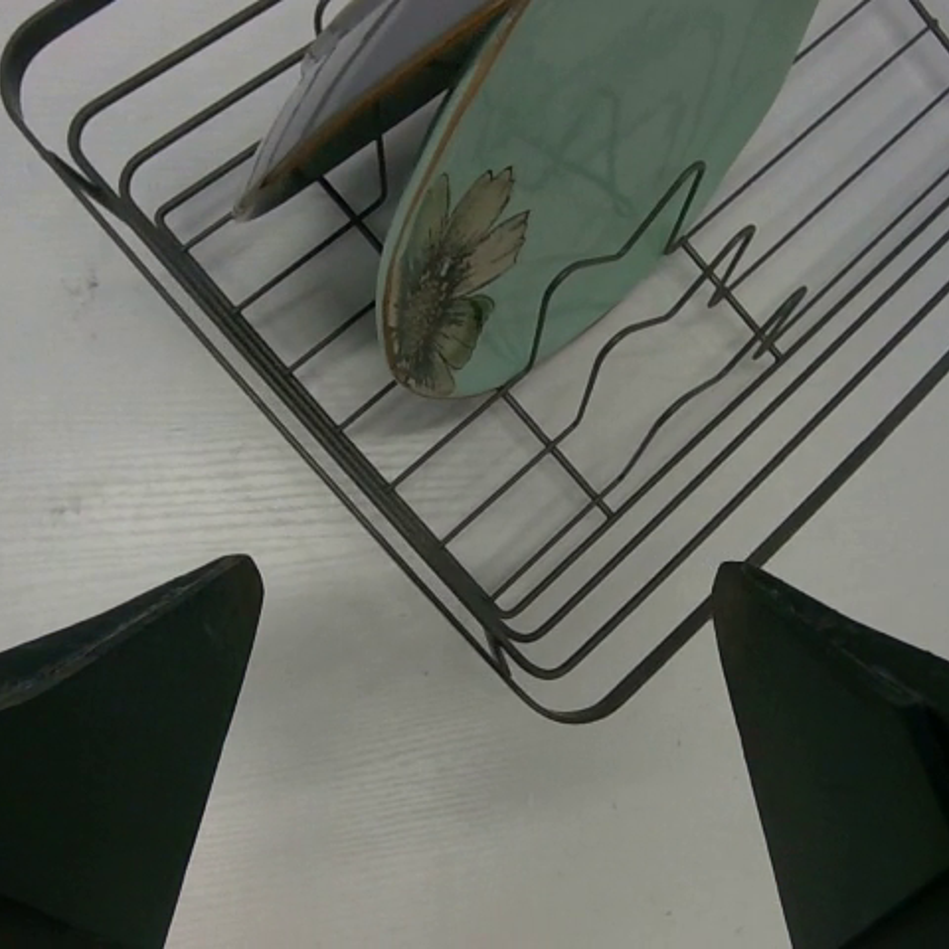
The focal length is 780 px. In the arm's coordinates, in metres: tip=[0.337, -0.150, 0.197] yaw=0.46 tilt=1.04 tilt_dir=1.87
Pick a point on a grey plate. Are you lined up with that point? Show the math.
Grey plate: pixel (354, 101)
Going straight down, the gripper lands at: (389, 583)
Offset right in the picture ≈ -0.028 m
Offset up in the picture ≈ 0.106 m
Picture right, in the arm's axes = (cos(yaw), sin(yaw)) = (cos(0.46), sin(0.46)) = (0.896, 0.444)
Picture up, in the arm's axes = (-sin(yaw), cos(yaw)) = (-0.444, 0.896)
Move = offset right · picture right + offset up · picture up = -0.028 · (0.896, 0.444) + 0.106 · (-0.444, 0.896) = (-0.072, 0.083) m
New position = tip + move = (0.337, -0.150) + (-0.072, 0.083) = (0.265, -0.067) m
Distance to move = √((-0.072)² + 0.083²) = 0.110 m
Lined up (within 0.02 m)? 0.110 ≥ 0.02, so no
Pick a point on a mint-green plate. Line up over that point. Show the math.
Mint-green plate: pixel (582, 178)
Going straight down, the gripper lands at: (389, 583)
Offset right in the picture ≈ 0.049 m
Offset up in the picture ≈ 0.130 m
Picture right, in the arm's axes = (cos(yaw), sin(yaw)) = (cos(0.46), sin(0.46)) = (0.896, 0.444)
Picture up, in the arm's axes = (-sin(yaw), cos(yaw)) = (-0.444, 0.896)
Move = offset right · picture right + offset up · picture up = 0.049 · (0.896, 0.444) + 0.130 · (-0.444, 0.896) = (-0.014, 0.138) m
New position = tip + move = (0.337, -0.150) + (-0.014, 0.138) = (0.323, -0.012) m
Distance to move = √((-0.014)² + 0.138²) = 0.139 m
Lined up before moving (within 0.02 m)? 0.139 ≥ 0.02, so no
